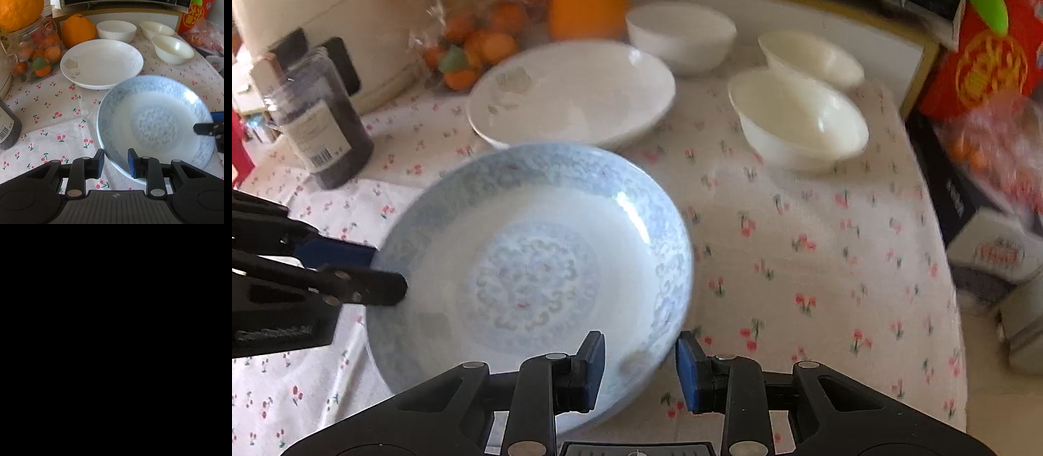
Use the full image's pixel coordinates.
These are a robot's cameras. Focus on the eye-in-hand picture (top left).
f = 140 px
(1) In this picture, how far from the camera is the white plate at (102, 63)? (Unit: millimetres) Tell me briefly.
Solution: Seen from the camera, the white plate at (102, 63) lies at a depth of 311 mm.
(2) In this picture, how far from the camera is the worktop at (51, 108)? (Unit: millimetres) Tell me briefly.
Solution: Seen from the camera, the worktop at (51, 108) lies at a depth of 238 mm.
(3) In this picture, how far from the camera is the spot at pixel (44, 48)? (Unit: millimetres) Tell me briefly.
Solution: Seen from the camera, the spot at pixel (44, 48) lies at a depth of 262 mm.
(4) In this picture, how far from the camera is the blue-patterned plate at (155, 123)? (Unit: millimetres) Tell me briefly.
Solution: Seen from the camera, the blue-patterned plate at (155, 123) lies at a depth of 201 mm.
